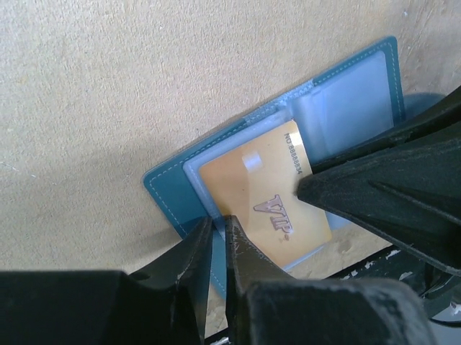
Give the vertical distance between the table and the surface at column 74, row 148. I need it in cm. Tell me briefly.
Its height is 0.0 cm.
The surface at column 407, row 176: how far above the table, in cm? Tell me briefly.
It's 5.4 cm up.
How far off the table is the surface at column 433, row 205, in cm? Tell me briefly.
It's 6.5 cm up.
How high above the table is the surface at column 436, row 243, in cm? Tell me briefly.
It's 6.7 cm up.
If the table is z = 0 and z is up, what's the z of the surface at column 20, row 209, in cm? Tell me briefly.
Its height is 0.0 cm.
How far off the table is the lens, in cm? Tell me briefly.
It's 12.9 cm up.
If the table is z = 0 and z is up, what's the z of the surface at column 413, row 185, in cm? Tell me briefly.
It's 5.6 cm up.
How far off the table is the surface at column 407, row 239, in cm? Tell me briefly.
It's 6.0 cm up.
